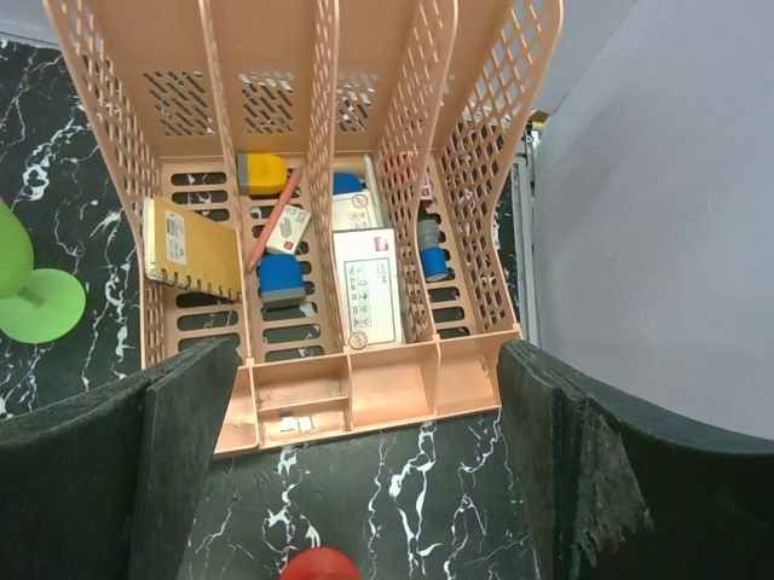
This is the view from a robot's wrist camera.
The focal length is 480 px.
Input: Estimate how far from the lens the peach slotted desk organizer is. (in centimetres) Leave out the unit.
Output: 38.6
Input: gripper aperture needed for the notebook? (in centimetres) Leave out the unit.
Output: 9.3
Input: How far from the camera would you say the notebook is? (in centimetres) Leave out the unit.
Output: 43.4
